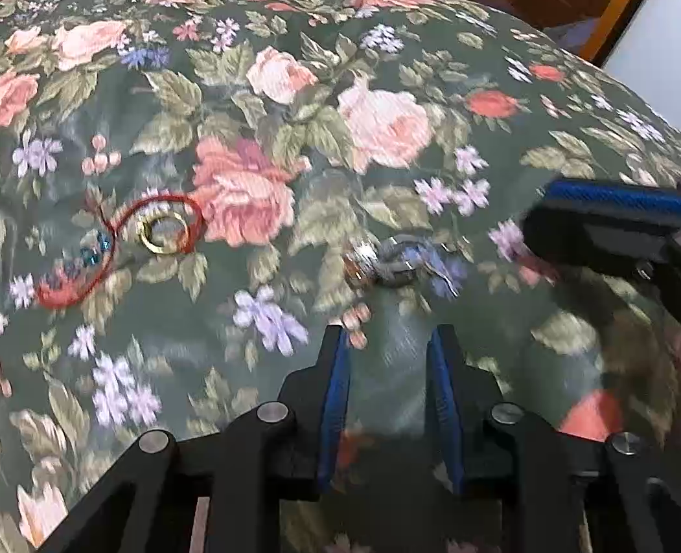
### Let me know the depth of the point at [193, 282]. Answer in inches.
5.8in.

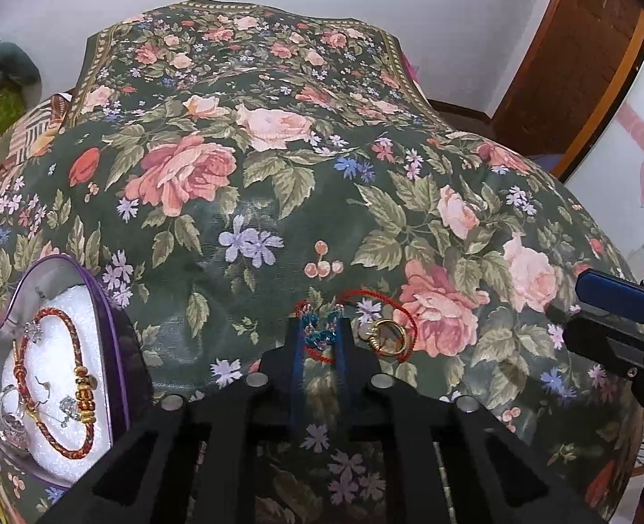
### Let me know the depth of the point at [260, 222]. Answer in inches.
4.8in.

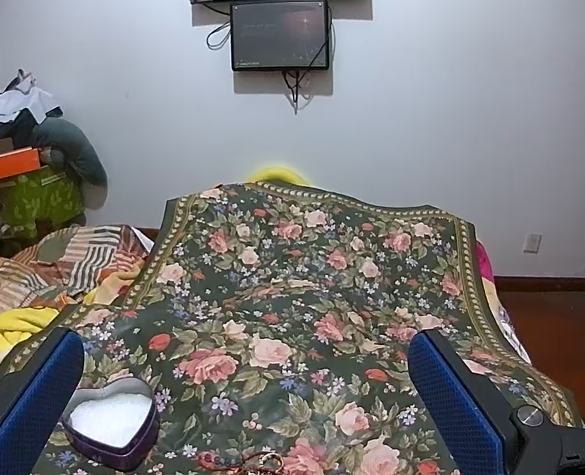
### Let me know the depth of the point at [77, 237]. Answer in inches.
46.0in.

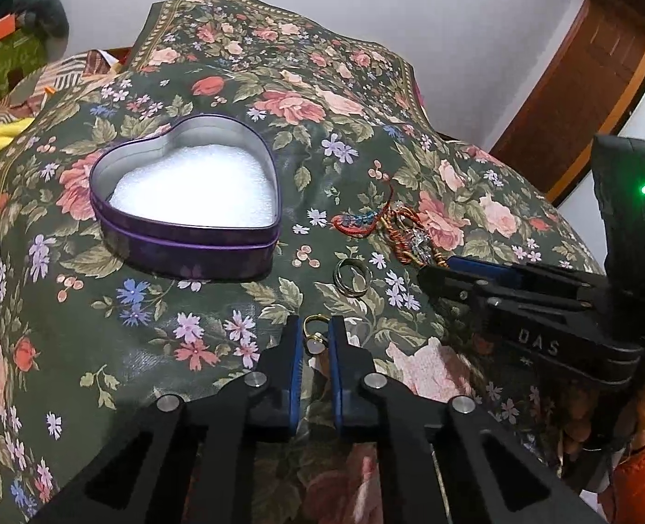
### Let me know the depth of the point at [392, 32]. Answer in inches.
45.3in.

